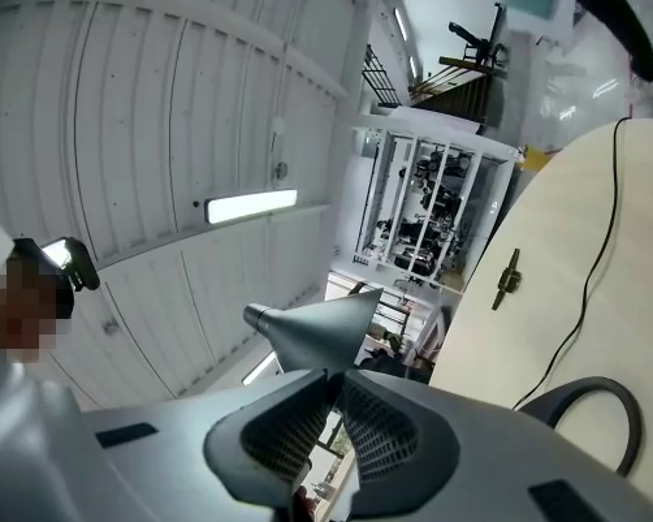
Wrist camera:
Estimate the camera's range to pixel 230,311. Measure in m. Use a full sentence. Pixel 230,311 is at a depth of 2.456 m.
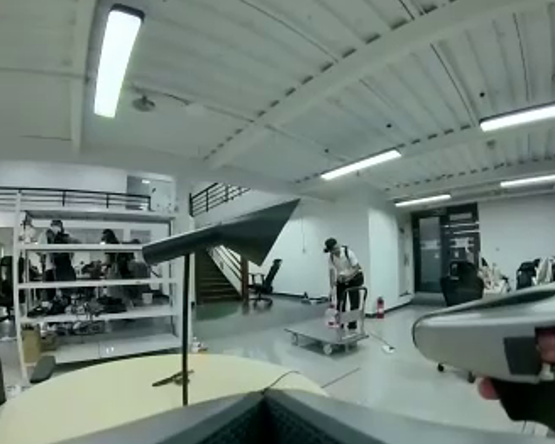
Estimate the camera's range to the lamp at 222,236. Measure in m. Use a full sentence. The lamp at 222,236 is at a depth of 0.496 m.
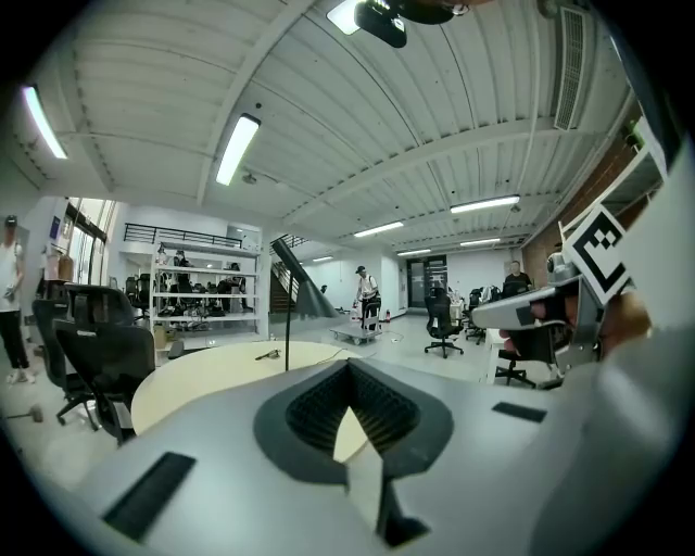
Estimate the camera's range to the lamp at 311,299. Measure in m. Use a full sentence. The lamp at 311,299 is at a depth of 0.528 m.
